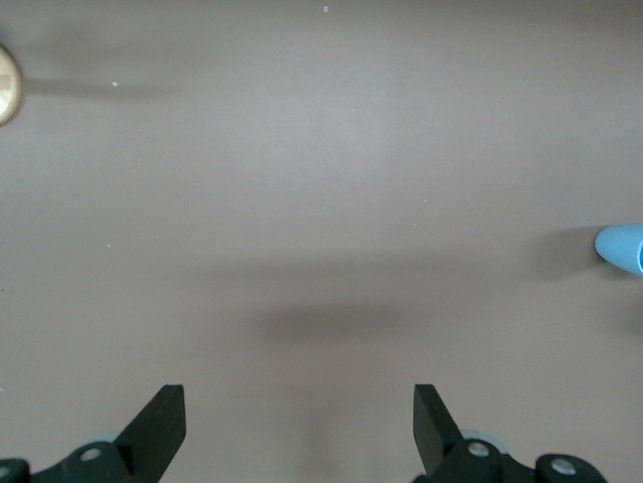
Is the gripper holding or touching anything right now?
No, its fingers are open with nothing between them.

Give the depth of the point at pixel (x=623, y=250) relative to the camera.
54.4 centimeters

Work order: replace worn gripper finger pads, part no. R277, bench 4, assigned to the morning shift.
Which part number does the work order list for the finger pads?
The part number listed is R277.

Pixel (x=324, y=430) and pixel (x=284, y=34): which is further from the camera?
pixel (x=324, y=430)

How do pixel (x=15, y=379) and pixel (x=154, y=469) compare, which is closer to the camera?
pixel (x=154, y=469)

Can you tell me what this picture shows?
A robot gripper's two black fingers are open over a plain grey-beige surface, with a blue rounded object partly in view on the right and a pale round-edged object cut off at the upper left.

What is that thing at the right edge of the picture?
A smooth, light blue object with a rounded end

